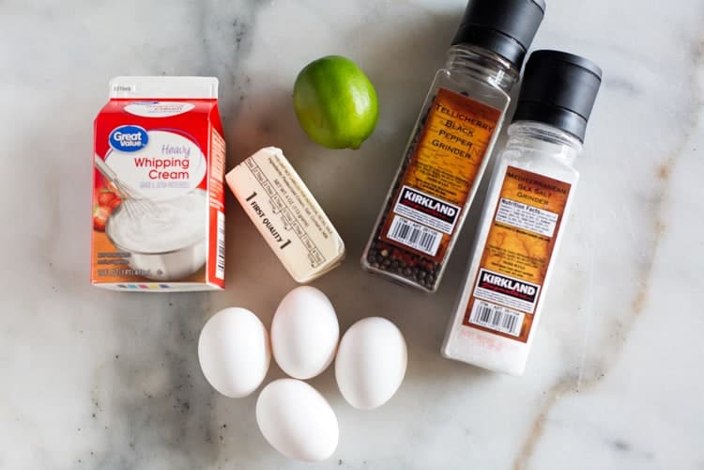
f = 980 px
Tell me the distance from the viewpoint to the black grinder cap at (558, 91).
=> That's 22.9 inches.
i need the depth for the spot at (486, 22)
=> Roughly 22.9 inches from the viewpoint.
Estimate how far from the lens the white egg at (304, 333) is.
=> I'd say 22.7 inches.
